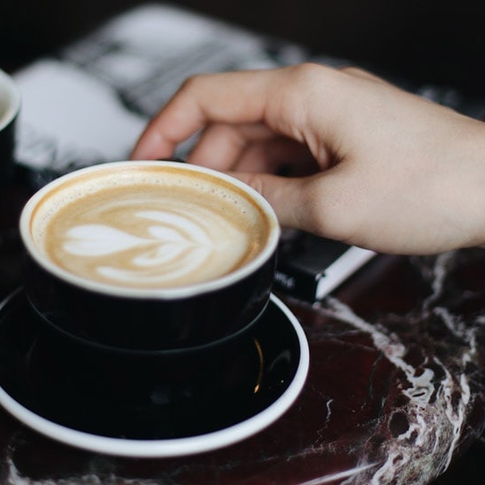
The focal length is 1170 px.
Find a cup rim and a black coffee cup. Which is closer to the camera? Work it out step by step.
Cup rim: pixel (151, 292), depth ≈ 42.0 cm
Black coffee cup: pixel (150, 246), depth ≈ 47.1 cm
Compare the depths: 42.0 < 47.1
Closer to the camera: cup rim
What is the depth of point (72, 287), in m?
0.43
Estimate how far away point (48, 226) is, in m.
0.48
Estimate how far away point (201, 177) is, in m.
0.51
